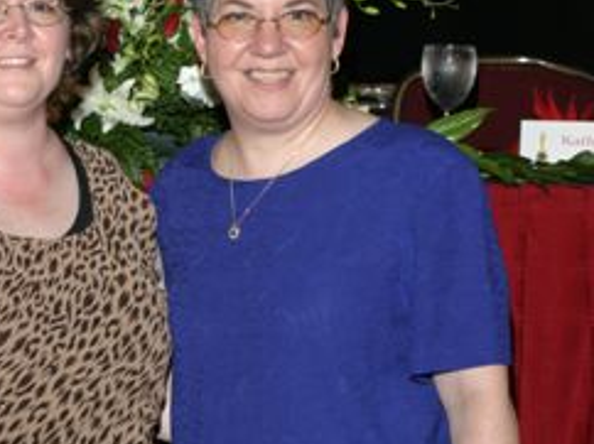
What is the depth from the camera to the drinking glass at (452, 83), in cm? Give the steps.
Opposite edges: (448, 43), (448, 115)
True span across the line of sight ≈ 10.6 cm
Apparent span = 115 - 43 = 72 px
Focal length ≈ 1680 px
Depth = focal length × true span / apparent span = 1680 × 10.6 / 72 = 247.3 cm
